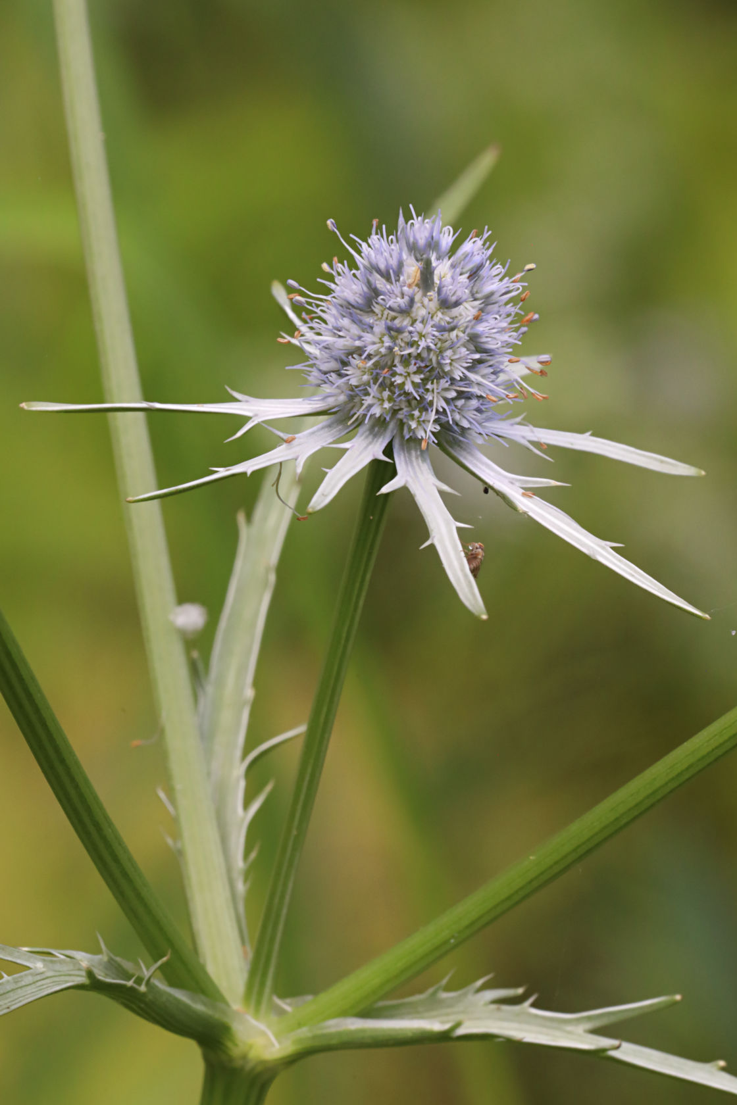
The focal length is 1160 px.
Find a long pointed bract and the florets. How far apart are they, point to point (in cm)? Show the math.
Long pointed bract: pixel (557, 521), depth ~ 7.3 cm
Florets: pixel (416, 329), depth ~ 8.0 cm
Gap across the image ~ 1.6 cm
Depth gap = 8.0 - 7.3 = 0.7 cm
Distance = sqrt(gap across the image**2 + depth gap**2) = sqrt(1.6**2 + 0.7**2) = 1.7 cm
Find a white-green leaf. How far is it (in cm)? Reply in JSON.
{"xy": [241, 671], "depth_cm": 9.5}
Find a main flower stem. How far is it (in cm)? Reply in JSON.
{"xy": [317, 735], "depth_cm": 7.7}
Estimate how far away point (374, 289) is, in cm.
8.3
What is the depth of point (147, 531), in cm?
9.3
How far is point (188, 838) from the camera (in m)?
0.09
